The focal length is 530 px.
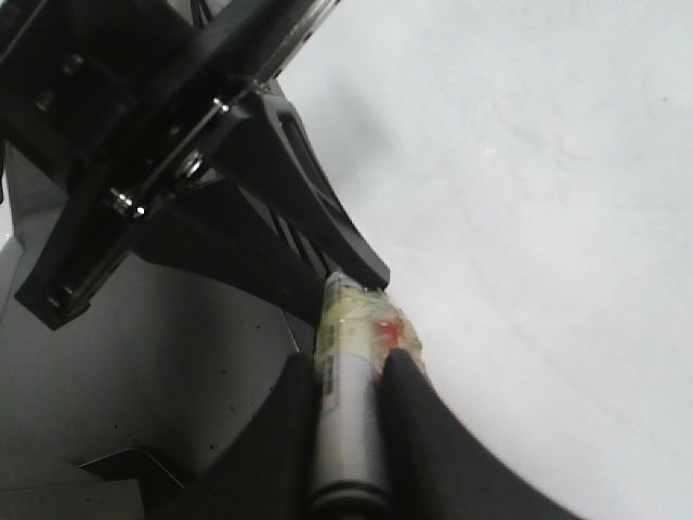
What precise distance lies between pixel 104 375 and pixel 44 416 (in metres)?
0.121

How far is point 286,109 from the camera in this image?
17.4 centimetres

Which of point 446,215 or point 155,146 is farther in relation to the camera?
point 446,215

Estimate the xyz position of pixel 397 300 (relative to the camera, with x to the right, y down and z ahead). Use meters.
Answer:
(0.022, 0.024, 0.244)

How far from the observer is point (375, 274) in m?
0.170

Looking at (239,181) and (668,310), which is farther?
(668,310)

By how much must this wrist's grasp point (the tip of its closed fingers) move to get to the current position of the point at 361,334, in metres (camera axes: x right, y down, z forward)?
(0.002, -0.012, 0.005)

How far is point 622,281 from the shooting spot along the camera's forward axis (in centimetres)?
19.1

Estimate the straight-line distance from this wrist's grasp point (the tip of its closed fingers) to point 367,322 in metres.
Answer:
0.019

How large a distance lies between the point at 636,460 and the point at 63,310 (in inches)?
7.62

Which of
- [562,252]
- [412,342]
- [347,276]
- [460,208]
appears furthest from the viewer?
[460,208]

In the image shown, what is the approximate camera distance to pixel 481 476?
7.0 cm

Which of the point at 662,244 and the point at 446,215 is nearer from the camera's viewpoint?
the point at 662,244

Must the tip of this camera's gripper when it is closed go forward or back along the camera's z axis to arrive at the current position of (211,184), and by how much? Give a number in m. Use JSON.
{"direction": "forward", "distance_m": 0.044}

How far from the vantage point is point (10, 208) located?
1.128 feet

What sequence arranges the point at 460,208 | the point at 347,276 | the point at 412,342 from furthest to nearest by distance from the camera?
the point at 460,208 → the point at 347,276 → the point at 412,342

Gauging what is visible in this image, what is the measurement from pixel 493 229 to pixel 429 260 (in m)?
0.032

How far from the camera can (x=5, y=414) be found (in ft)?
3.297

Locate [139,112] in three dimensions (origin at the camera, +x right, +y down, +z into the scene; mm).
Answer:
(-57, -37, 144)

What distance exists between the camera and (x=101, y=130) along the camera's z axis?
146mm

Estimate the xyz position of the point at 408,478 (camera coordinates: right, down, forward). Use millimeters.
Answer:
(8, 32, 74)

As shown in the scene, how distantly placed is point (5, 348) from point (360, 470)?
4.004 feet

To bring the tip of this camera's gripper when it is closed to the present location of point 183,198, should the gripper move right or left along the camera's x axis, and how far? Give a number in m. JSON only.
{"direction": "left", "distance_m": 0.051}

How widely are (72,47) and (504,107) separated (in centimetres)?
16.4

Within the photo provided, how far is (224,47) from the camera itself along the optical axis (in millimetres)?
146

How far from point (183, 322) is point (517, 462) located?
1.027 metres

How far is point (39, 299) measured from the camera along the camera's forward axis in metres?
0.169
